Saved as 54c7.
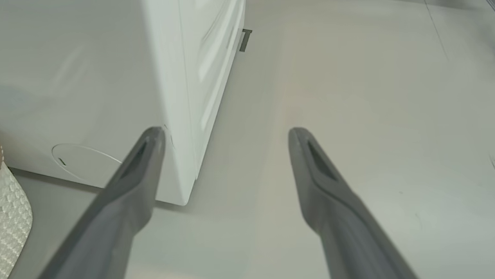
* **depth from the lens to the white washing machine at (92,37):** 0.223 m
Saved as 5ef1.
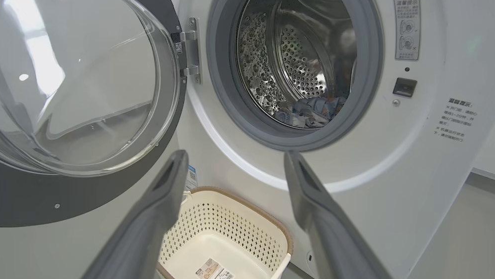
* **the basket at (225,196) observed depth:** 0.624 m
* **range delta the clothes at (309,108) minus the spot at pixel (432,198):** 0.341 m
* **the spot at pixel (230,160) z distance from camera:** 0.590 m
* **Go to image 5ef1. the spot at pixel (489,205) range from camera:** 0.841 m
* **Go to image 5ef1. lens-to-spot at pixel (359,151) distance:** 0.401 m
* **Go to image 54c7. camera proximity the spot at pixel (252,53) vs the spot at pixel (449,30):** the spot at pixel (252,53)
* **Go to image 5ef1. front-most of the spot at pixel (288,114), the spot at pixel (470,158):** the spot at pixel (470,158)
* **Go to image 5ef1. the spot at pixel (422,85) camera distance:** 0.320 m
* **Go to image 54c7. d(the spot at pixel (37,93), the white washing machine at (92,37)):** 0.110 m
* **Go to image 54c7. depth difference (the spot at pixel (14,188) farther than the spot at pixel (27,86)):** 0.085 m
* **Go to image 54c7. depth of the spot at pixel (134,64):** 0.240 m
